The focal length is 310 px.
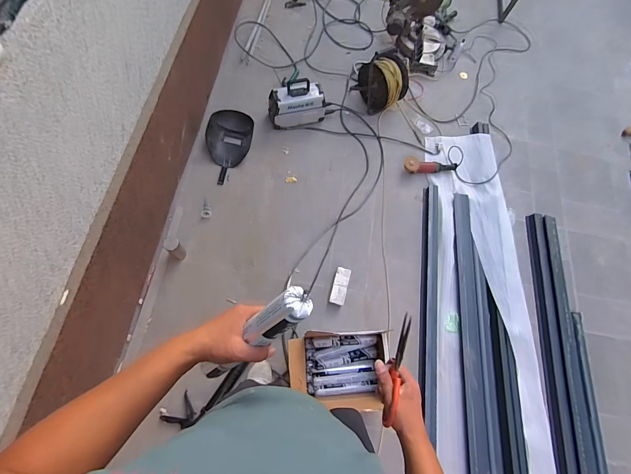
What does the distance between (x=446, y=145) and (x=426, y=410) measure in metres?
1.447

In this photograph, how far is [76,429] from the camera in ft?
1.174

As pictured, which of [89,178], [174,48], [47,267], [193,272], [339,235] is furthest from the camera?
[339,235]

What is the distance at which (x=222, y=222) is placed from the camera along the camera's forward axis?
1594 mm

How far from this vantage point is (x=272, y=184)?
1713 mm

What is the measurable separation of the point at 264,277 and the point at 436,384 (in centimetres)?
95.2

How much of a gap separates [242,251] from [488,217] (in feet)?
4.385

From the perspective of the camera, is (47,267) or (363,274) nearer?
(47,267)

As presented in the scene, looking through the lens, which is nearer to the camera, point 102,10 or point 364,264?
point 102,10

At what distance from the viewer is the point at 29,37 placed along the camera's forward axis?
68.4 cm

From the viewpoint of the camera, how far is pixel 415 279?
160.4cm

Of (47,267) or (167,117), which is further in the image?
(167,117)

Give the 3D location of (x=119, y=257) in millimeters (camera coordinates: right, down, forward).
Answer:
(-727, 76, 1164)

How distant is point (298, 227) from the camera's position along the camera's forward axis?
1.663m

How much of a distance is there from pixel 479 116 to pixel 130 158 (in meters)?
1.983

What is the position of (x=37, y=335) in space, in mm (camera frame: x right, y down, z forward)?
(-781, 275, 880)

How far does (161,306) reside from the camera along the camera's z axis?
4.768ft

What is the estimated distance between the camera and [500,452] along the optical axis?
1360mm

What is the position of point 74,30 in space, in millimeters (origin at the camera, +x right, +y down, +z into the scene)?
(-619, -529, 805)

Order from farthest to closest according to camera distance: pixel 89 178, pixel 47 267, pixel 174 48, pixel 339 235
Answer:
pixel 339 235 → pixel 174 48 → pixel 89 178 → pixel 47 267

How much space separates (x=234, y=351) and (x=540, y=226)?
1.938m

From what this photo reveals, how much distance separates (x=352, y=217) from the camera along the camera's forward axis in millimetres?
1714

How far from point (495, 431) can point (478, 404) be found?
118 millimetres
